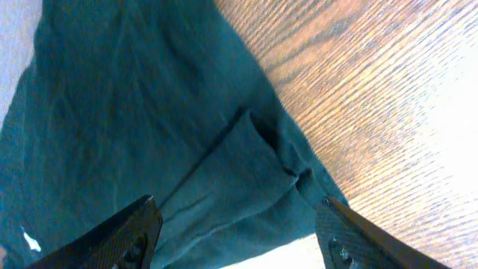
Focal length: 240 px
[request] In gripper coordinates, how is the dark fabric seen at <146, 114> offset from the fingertips?
[reply] Left: 72 millimetres, up: 5 millimetres and forward: 108 millimetres
